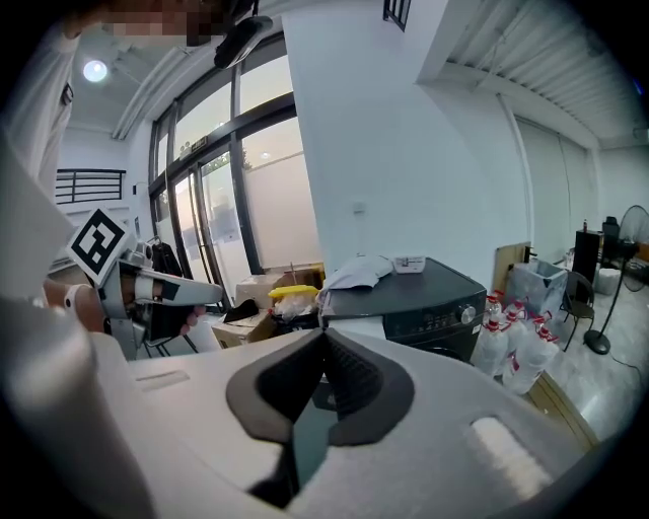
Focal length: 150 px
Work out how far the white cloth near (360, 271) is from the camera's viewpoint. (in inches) 24.7
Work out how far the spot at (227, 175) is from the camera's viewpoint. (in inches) 63.9
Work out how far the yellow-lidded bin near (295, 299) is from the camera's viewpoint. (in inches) 43.0
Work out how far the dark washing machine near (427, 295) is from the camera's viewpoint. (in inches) 17.7
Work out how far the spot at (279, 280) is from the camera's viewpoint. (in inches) 55.8
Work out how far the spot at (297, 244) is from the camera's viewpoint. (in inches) 66.1
